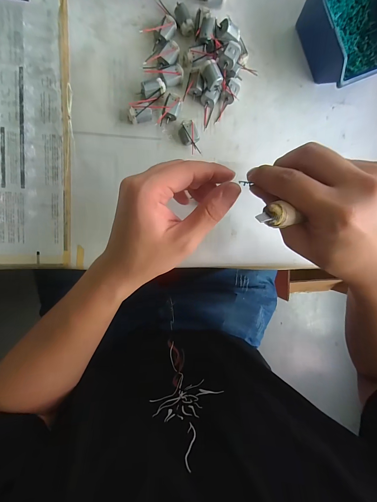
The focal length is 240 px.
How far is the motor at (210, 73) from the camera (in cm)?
28.7
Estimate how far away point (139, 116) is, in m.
0.285
